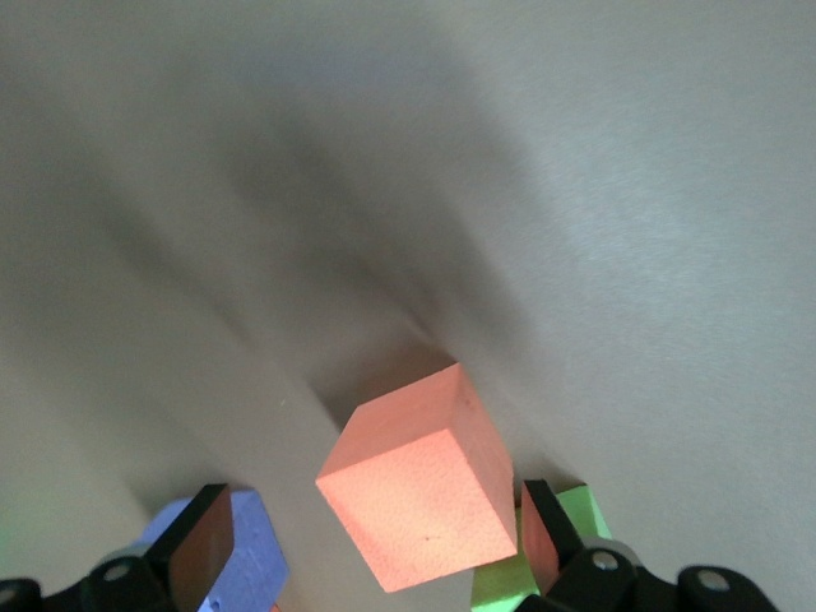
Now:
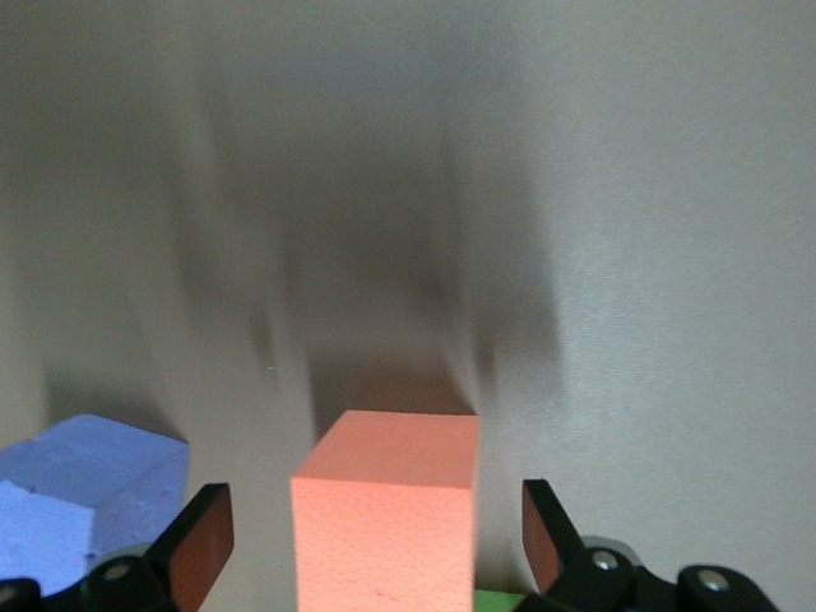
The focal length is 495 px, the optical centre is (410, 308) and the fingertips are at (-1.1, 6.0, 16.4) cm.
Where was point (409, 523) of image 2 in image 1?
[417, 475]
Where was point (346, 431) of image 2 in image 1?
[356, 424]
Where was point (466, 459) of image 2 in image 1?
[448, 404]
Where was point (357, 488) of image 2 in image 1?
[367, 466]
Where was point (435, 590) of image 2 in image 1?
[465, 517]
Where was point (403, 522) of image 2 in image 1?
[412, 476]
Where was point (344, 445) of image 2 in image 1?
[355, 435]
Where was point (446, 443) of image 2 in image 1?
[433, 398]
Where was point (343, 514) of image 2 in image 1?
[367, 490]
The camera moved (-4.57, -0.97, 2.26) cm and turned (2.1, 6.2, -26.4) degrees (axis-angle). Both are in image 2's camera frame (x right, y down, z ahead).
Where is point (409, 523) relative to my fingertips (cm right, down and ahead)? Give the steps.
In image 1: (417, 475)
Lens distortion: small
Without the rotation = (417, 475) rotated by (-2.1, -6.2, 26.4) degrees = (284, 470)
Shift in x = 284 - 409 = -125 px
Pixels from centre = 284 - 410 = -126 px
Depth = (focal length × move right - pixels from centre × move ahead) / shift = (495 × (-4.57) - (-126) × 2.26) / (-125) = (-2262.15 - (-284.76)) / (-125) = -1977.39 / (-125) = 15.8 cm
Right of the camera = (x - centre x) × depth / focal length = (409 - 410) × 15.8 / 495 = 0.0 cm
Down from the camera = (y - centre y) × depth / focal length = (523 - 308) × 15.8 / 495 = 6.9 cm
Offset = (right, down, depth) - fingertips = (0.0, 6.9, 15.8) - (-1.1, 6.0, 16.4) = (1.1, 0.9, -0.6) cm
Would the fingertips close on that exact spot? yes
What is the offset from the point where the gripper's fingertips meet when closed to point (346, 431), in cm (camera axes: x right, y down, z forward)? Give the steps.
In image 1: (356, 424)
Lens distortion: small
Without the rotation = (356, 424) rotated by (-2.1, -6.2, 26.4) degrees = (250, 396)
Shift in x = 250 - 346 = -96 px
Pixels from centre = 250 - 410 = -160 px
Depth = (focal length × move right - pixels from centre × move ahead) / shift = (495 × (-4.57) - (-160) × 2.26) / (-96) = (-2262.15 - (-361.6)) / (-96) = -1900.55 / (-96) = 19.8 cm
Right of the camera = (x - centre x) × depth / focal length = (346 - 410) × 19.8 / 495 = -2.6 cm
Down from the camera = (y - centre y) × depth / focal length = (431 - 308) × 19.8 / 495 = 4.9 cm
Offset = (right, down, depth) - fingertips = (-2.6, 4.9, 19.8) - (-1.1, 6.0, 16.4) = (-1.5, -1.1, 3.4) cm
Would the fingertips close on that exact spot? no
